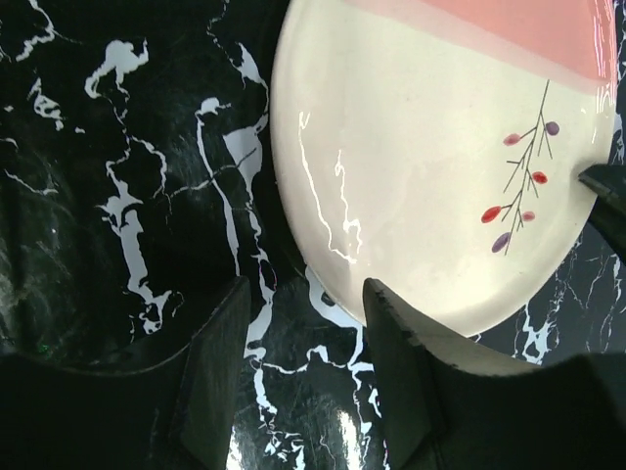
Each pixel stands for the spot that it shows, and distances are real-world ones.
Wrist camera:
the spot at x=528, y=166 to the spot at x=514, y=236 dist: 38 millimetres.
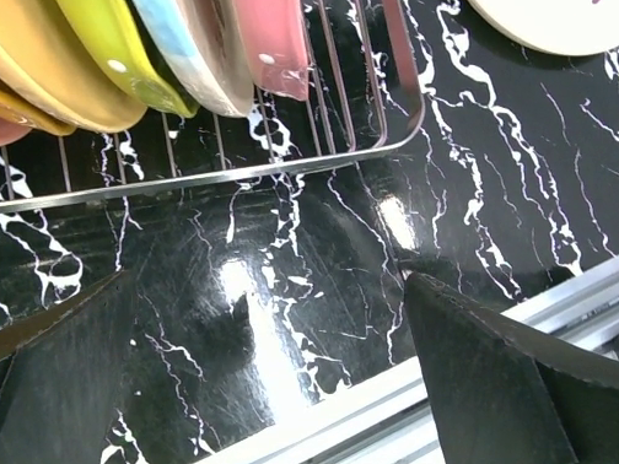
the spot at x=41, y=357 to the spot at x=172, y=32 dist: 118 millimetres.
